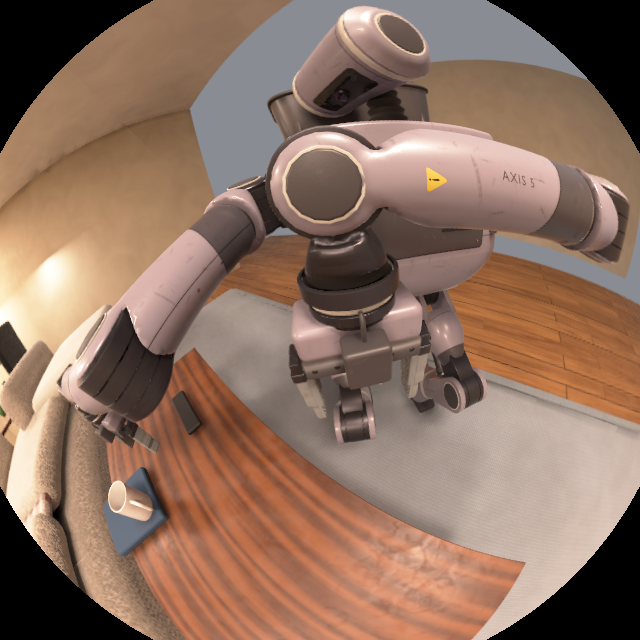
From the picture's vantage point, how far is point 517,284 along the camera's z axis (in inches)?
52.24

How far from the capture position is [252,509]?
32.7 centimetres

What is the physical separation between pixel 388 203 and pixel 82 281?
10.199 ft

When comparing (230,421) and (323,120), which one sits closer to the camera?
(323,120)

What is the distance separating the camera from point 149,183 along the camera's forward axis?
5.569ft

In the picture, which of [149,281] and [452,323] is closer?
[149,281]

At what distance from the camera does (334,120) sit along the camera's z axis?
304mm

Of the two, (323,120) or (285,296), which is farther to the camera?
(285,296)

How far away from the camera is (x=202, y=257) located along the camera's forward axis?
19.1 centimetres

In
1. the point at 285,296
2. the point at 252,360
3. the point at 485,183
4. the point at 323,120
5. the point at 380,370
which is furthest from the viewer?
the point at 285,296

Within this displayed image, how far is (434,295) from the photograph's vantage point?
615 millimetres

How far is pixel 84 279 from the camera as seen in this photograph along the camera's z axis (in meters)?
1.416

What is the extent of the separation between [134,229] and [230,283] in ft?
4.912

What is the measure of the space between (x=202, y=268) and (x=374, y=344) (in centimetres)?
17.5

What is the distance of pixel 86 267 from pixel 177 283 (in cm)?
291.0

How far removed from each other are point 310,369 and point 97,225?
3.041 meters

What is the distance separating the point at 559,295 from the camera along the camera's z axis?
1057 millimetres

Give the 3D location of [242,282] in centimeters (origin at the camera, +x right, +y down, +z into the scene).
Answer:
(-95.4, -46.2, 253.4)

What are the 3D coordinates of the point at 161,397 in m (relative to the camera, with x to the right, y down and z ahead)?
(-0.136, 0.067, 0.144)

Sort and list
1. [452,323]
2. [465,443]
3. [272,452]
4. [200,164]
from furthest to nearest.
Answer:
[200,164], [465,443], [452,323], [272,452]

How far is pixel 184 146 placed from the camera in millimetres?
1807

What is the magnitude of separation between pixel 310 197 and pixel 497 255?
106.41 inches

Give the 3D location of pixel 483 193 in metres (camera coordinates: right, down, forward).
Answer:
(0.081, -0.063, 0.073)
